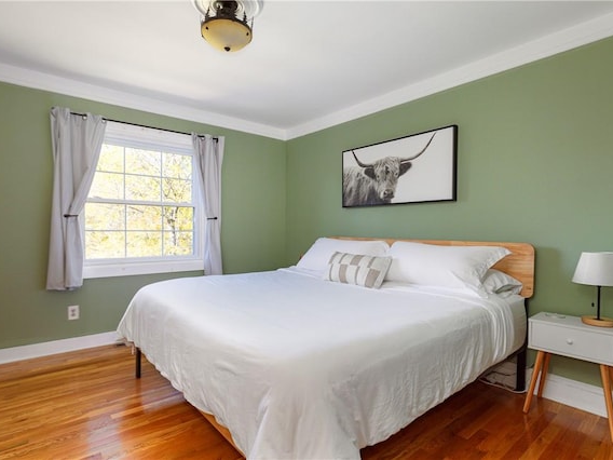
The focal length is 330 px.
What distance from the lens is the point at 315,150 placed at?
4.03m

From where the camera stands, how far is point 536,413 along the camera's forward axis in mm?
2063

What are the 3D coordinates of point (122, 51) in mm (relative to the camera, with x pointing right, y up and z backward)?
(-1351, 1310, -2382)

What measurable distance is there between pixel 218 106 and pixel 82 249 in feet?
6.36

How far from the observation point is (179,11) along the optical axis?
6.39 feet

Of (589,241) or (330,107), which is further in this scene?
(330,107)

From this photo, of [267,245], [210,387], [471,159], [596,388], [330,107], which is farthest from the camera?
[267,245]

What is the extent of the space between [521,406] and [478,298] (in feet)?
2.52

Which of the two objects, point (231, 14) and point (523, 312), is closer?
point (231, 14)

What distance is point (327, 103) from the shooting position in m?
3.44

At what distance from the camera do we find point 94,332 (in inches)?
120

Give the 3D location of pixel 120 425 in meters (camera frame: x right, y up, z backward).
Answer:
(-1.04, -1.10, -1.82)

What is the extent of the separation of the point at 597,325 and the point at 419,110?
2063 millimetres

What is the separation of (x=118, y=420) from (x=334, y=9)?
2703mm

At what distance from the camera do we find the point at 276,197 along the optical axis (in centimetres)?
437

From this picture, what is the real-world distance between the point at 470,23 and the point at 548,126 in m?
0.89

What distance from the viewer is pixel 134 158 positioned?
332cm

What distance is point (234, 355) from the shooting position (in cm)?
127

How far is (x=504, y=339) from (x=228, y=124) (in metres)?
3.41

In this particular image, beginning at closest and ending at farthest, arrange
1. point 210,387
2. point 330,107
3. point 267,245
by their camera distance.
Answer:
point 210,387 → point 330,107 → point 267,245

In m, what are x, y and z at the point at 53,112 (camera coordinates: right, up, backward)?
(-2.18, 1.01, -2.78)

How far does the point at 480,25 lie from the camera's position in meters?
2.13

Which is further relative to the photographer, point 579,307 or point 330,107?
point 330,107
